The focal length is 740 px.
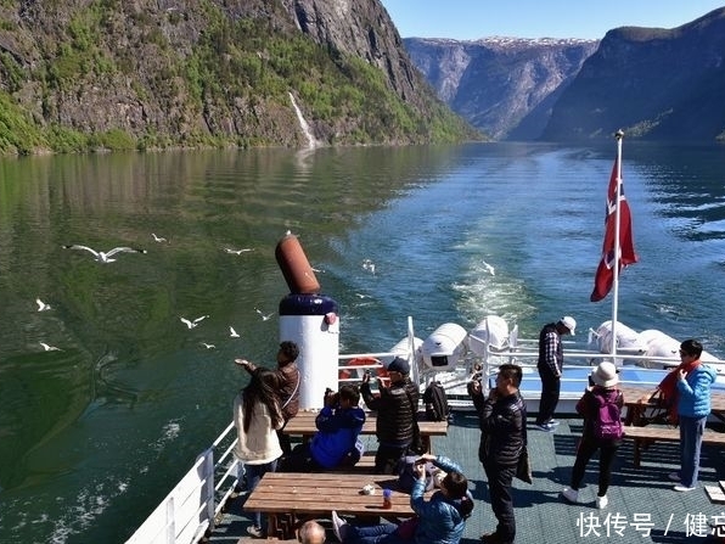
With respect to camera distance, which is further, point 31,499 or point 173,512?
point 31,499

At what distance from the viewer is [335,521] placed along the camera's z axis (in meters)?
8.01

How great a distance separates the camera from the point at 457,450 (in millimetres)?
11652

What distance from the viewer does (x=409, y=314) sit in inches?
1233

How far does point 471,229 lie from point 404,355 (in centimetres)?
3927

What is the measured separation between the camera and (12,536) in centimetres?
1366

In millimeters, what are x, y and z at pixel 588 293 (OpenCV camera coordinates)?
(10939, 1063, 36093)

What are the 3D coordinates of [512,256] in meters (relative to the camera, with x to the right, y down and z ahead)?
(9.26, -0.98, 45.77)

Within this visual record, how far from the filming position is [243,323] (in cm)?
2962

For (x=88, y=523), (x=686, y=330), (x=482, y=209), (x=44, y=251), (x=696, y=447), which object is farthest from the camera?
(x=482, y=209)

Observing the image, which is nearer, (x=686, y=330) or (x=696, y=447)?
(x=696, y=447)

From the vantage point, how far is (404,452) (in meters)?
9.22

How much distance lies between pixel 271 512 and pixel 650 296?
104ft

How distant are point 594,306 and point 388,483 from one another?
26.6 meters

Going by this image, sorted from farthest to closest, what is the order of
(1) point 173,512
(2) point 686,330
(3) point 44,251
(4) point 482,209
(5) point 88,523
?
1. (4) point 482,209
2. (3) point 44,251
3. (2) point 686,330
4. (5) point 88,523
5. (1) point 173,512

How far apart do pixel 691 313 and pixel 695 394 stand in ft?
84.3

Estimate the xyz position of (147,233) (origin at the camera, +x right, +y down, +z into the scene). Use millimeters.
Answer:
(-14930, -2706, 50795)

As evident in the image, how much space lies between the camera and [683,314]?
33.0 meters

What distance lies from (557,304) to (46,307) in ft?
72.8

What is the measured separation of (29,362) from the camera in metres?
23.4

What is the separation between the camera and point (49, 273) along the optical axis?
3692 cm

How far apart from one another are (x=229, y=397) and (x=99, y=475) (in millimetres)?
5512

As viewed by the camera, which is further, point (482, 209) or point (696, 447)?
point (482, 209)
